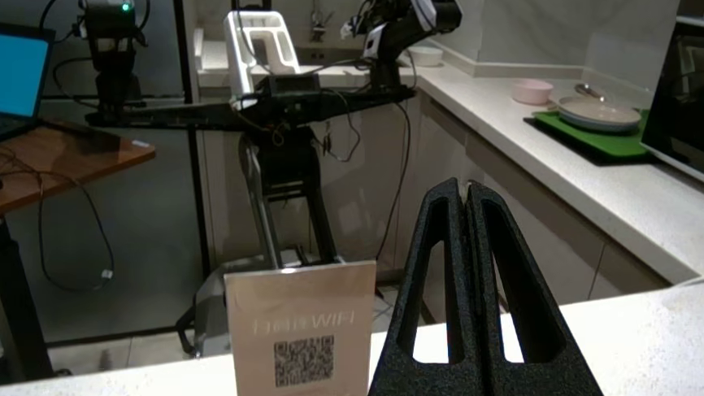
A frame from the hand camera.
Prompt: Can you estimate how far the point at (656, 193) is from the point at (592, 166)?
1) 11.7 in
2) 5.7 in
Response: 2

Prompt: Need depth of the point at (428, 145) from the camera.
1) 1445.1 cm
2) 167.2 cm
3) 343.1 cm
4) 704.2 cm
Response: 2

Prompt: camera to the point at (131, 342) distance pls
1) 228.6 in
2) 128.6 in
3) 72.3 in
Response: 3

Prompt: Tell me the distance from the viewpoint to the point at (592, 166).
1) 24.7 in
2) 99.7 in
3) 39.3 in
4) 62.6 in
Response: 3

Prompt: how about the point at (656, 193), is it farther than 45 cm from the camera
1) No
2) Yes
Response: 2

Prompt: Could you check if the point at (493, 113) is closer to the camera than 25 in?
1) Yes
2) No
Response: 2

